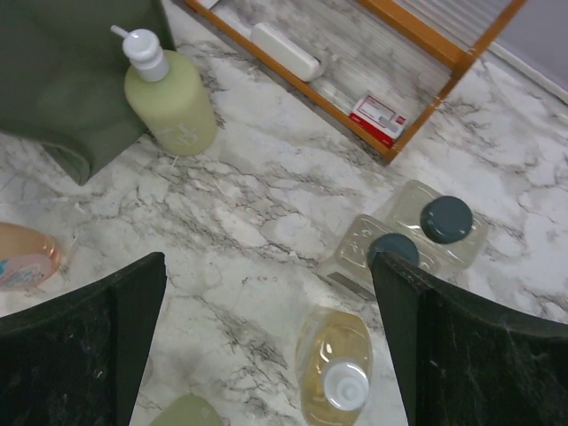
For this image, is pixel x=106, y=354 less than 19 centimeters away from the camera? Answer yes or no.
=> Yes.
Could you estimate how far pixel x=319, y=298 is from the camera? A rough figure will do.
=> Roughly 42 centimeters.
What's the distance from my viewpoint to pixel x=74, y=179? A rough figure will do.
=> Roughly 44 centimeters.
Of pixel x=190, y=23 and pixel x=408, y=374, which sits deeper in the scene?
=> Pixel x=190, y=23.
